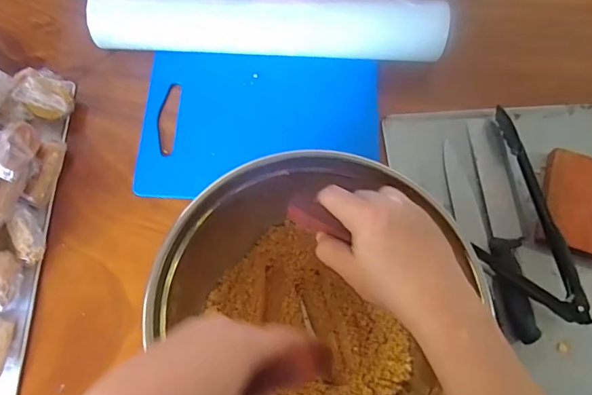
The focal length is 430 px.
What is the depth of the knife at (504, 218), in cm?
56.8
